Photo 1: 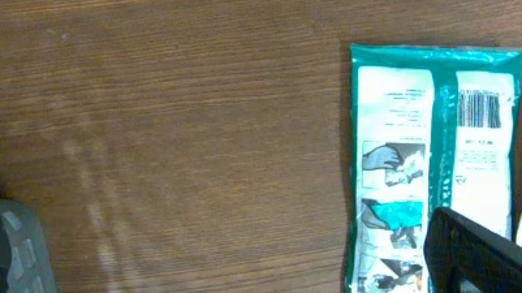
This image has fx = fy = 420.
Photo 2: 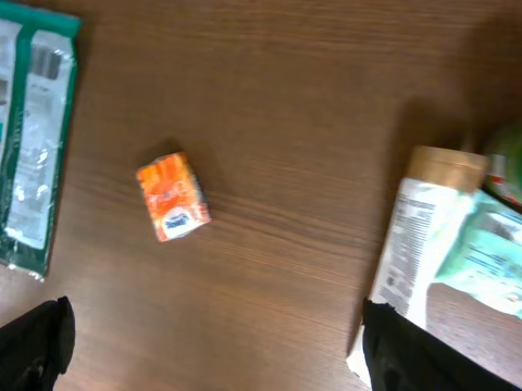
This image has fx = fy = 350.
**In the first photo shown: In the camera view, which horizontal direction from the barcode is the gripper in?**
Left

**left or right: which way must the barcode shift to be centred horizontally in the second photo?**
Right

